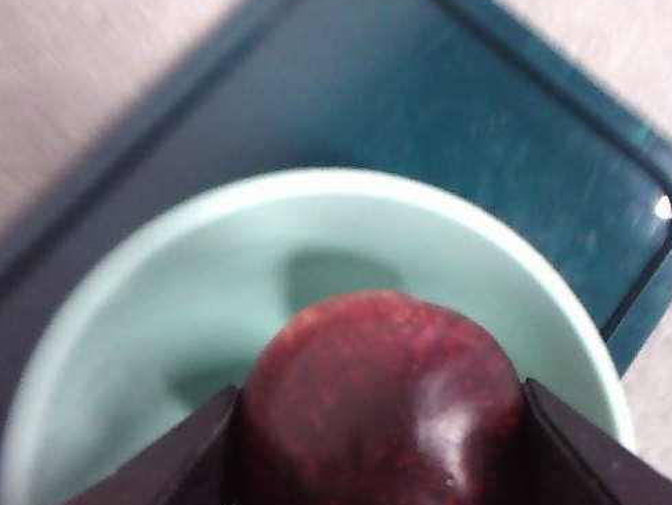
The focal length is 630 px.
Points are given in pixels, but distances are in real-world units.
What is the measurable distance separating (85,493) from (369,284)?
9.8 centimetres

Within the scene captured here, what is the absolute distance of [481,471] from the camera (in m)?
0.093

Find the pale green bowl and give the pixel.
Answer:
(141, 318)

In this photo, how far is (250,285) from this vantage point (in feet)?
0.544

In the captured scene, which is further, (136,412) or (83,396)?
(136,412)

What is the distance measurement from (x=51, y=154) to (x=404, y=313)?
0.455 feet

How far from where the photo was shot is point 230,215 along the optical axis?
0.446 ft

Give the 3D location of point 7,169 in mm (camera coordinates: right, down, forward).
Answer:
(-98, -25, 197)

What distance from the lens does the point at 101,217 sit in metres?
0.192

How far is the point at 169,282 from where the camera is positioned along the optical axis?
0.473ft

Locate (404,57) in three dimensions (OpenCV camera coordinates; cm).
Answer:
(2.3, -6.5, 20.9)

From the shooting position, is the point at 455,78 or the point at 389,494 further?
the point at 455,78

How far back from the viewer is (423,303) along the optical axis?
114mm

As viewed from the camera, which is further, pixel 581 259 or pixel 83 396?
pixel 581 259

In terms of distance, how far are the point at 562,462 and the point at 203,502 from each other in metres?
0.055

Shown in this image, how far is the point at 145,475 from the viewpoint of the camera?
90 mm

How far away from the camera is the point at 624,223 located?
20.0cm

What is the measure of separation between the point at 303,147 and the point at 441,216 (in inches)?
2.87
